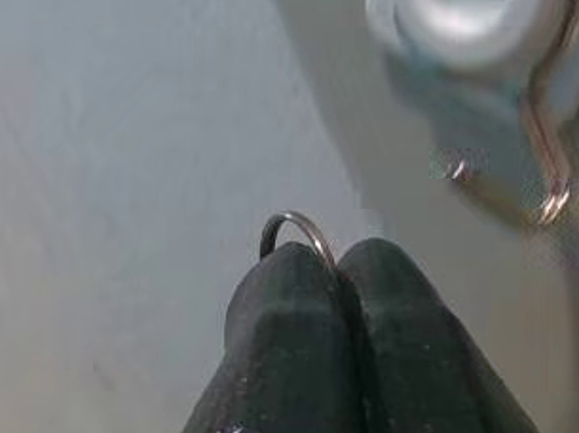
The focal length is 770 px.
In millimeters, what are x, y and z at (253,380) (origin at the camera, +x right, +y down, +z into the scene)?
(-3, 14, 67)

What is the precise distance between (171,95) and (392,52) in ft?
0.283

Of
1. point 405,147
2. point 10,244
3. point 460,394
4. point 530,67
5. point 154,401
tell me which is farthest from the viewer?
point 10,244

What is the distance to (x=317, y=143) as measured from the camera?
0.154 metres

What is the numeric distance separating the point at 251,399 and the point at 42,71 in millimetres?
236

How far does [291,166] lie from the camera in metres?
0.164

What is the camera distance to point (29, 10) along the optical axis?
10.38 inches

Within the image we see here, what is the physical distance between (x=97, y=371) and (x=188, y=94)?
0.203 metres

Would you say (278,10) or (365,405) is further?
(278,10)

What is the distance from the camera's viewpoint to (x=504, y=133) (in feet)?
0.370

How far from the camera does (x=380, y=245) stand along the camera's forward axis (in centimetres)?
9.5

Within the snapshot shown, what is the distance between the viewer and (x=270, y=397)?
0.213 ft

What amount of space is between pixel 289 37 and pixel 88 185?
147mm

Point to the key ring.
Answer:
(297, 230)

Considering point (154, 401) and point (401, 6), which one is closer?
point (401, 6)

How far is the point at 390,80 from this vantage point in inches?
5.12

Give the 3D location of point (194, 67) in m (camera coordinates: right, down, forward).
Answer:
(-0.022, -0.035, 0.183)

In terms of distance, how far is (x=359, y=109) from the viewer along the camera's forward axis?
0.140 m
